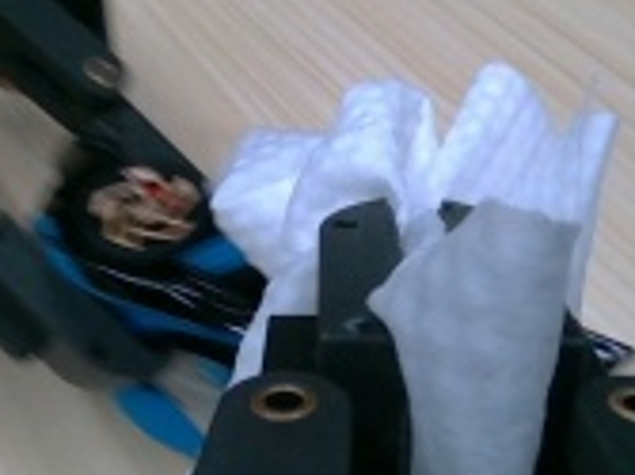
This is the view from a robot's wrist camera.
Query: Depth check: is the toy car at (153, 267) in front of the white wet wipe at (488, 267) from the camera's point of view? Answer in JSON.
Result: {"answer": false}
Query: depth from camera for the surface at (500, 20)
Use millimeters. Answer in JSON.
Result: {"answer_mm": 277}
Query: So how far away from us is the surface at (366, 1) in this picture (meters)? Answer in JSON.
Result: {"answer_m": 0.282}
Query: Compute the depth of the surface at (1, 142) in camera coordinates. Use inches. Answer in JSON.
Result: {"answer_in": 9.3}
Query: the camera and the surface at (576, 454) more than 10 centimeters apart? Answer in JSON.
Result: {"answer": false}
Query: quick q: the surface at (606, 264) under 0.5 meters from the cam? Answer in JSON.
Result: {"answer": true}
